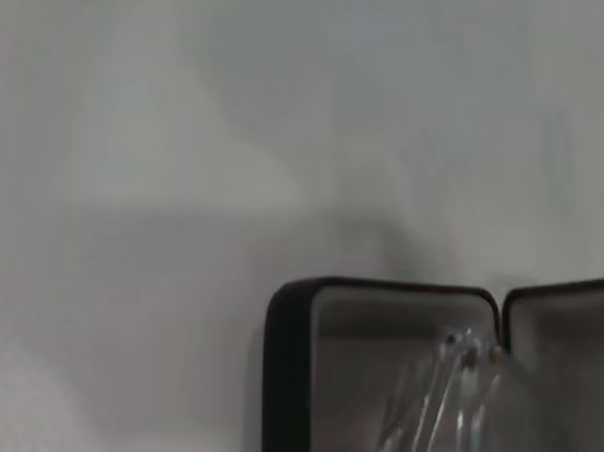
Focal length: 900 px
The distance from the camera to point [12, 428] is 18.0 centimetres.
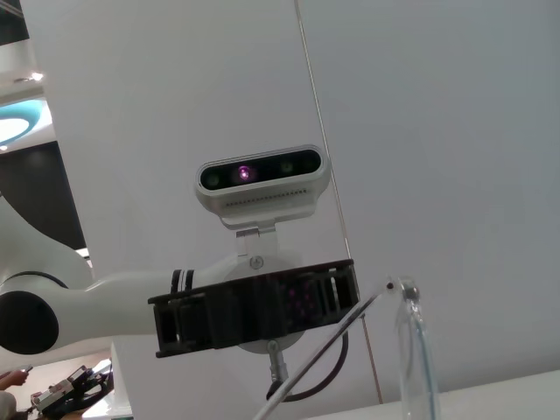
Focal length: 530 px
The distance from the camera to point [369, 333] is 79.1 centimetres.
